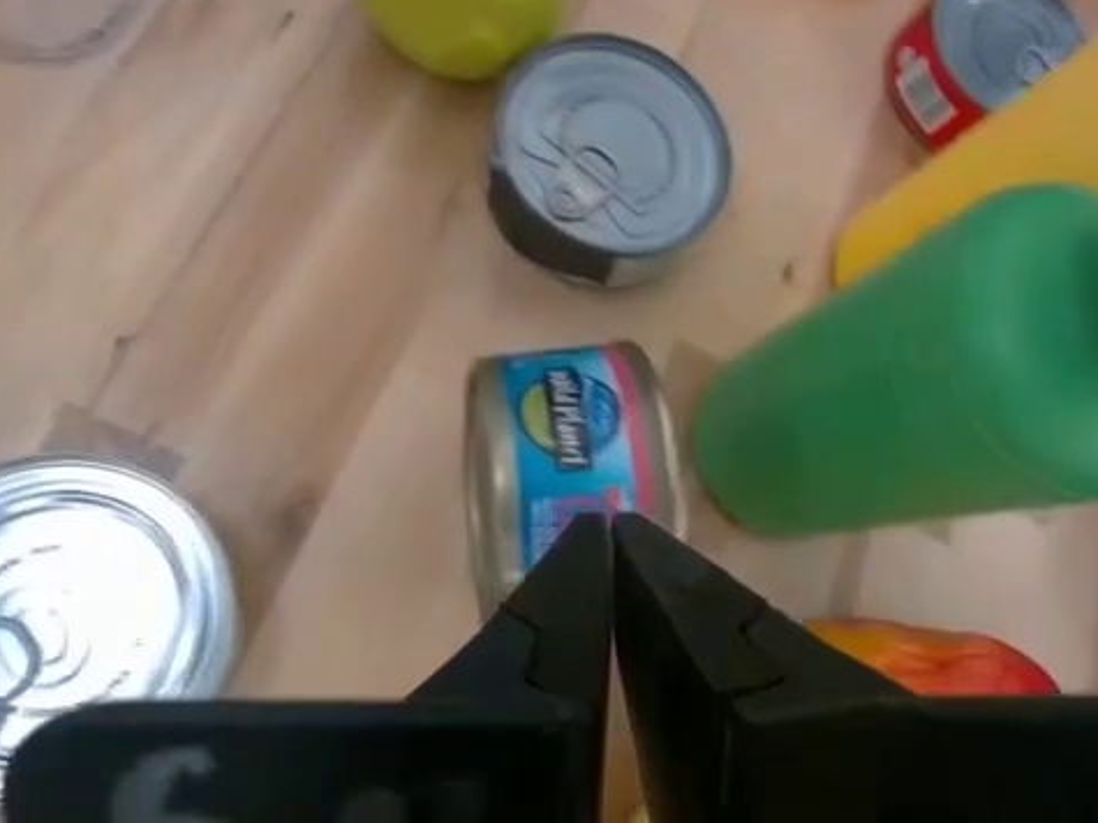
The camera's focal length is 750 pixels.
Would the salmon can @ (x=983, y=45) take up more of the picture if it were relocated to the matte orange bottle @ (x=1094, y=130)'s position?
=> Yes
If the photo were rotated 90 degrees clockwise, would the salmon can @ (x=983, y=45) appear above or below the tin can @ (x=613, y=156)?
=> Below
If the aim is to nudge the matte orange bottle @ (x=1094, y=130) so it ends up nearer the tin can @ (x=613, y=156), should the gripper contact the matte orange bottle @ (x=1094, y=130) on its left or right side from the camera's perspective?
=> Right
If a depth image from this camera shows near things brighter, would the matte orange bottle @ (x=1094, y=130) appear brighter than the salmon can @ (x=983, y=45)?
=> Yes
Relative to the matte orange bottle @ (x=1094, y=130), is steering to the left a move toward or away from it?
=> Away from
